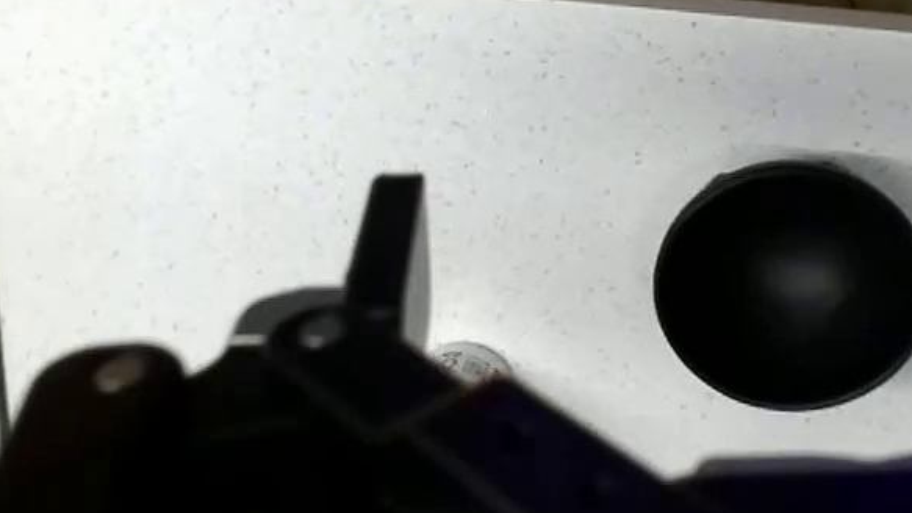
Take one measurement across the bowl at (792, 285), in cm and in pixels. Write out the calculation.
Physical span: about 11.8 cm
Edges: (792, 160), (792, 410)
Apparent span = 410 - 160 = 250 px
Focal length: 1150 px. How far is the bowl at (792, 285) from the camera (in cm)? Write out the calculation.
Depth = focal length * physical span / apparent span = 1150 * 11.8 / 250 = 54.3 cm
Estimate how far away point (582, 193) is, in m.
0.576
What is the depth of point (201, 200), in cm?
60.4
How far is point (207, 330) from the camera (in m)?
0.625
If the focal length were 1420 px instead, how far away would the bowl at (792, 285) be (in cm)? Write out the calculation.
Depth = focal length * physical span / apparent span = 1420 * 11.8 / 250 = 67.0 cm
